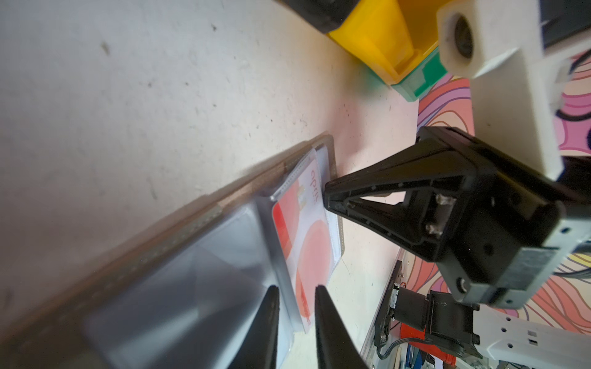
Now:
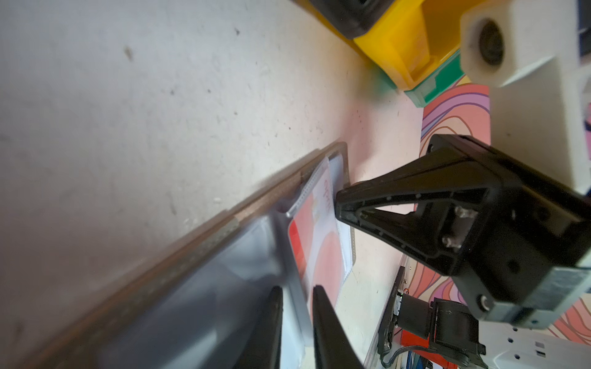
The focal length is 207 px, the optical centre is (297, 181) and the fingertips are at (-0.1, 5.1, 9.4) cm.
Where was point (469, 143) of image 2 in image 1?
[454, 134]
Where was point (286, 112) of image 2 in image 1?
[267, 105]
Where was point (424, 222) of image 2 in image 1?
[410, 211]
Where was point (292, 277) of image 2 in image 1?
[277, 261]
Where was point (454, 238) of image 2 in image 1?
[436, 225]
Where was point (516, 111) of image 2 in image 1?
[488, 101]
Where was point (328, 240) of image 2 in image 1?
[316, 228]
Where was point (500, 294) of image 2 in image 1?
[477, 276]
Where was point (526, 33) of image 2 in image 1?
[491, 26]
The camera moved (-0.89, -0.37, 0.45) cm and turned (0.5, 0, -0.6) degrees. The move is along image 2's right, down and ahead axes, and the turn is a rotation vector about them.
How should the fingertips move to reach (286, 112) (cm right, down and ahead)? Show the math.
Match in image 1: (267, 105)
Lens distortion: small
Corrected for the turn = (267, 105) rotated by (-0.5, 0, 0.6) degrees = (268, 107)
Parallax in x = 268 − 286 = -18 px
Pixels from centre = 268 − 297 = -29 px
Depth = (focal length × move right − pixels from centre × move ahead) ÷ parallax = (207 × (-0.89) − (-29) × 0.45) ÷ (-18) = (-184.23 − (-13.05)) ÷ (-18) = -171.18 ÷ (-18) = 9.5 cm
Right of the camera ≈ -0.5 cm
Down from the camera ≈ -3.0 cm
From the fingertips = (right, down, depth) − fingertips = (-0.5, -3.0, 9.5) − (-0.1, 5.1, 9.4) = (-0.4, -8.1, 0.1) cm
Between the fingers? no
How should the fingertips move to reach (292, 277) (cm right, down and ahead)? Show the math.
Match in image 1: (277, 261)
Lens distortion: small
Corrected for the turn = (277, 261) rotated by (-0.5, 0, 0.6) degrees = (276, 263)
Parallax in x = 276 − 292 = -16 px
Pixels from centre = 276 − 297 = -21 px
Depth = (focal length × move right − pixels from centre × move ahead) ÷ parallax = (207 × (-0.89) − (-21) × 0.45) ÷ (-16) = (-184.23 − (-9.45)) ÷ (-16) = -174.78 ÷ (-16) = 10.9 cm
Right of the camera ≈ -0.3 cm
Down from the camera ≈ 4.7 cm
From the fingertips = (right, down, depth) − fingertips = (-0.3, 4.7, 10.9) − (-0.1, 5.1, 9.4) = (-0.2, -0.4, 1.5) cm
Between the fingers? maybe
